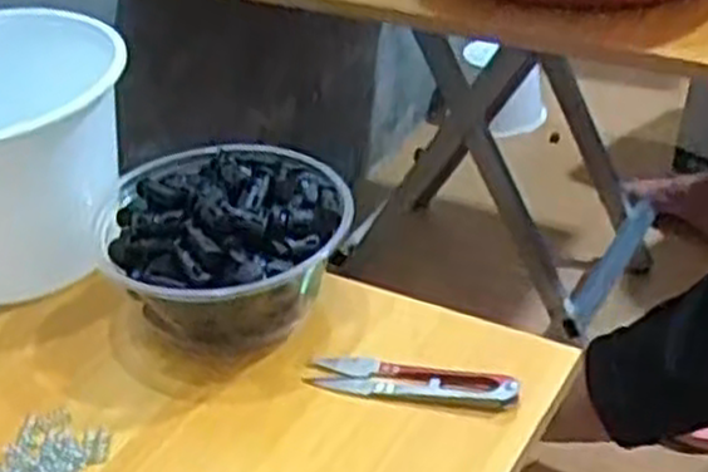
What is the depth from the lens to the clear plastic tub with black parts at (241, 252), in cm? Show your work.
Edge pixels: (97, 234), (349, 233)
Actual size across the view ≈ 13.4 cm
Size in pixels = √((349 - 97)² + (234 - 233)²) = 252 px
Focal length ≈ 970 px
Distance = focal length · actual size / size in pixels = 970 · 13.4 / 252 = 51.6 cm
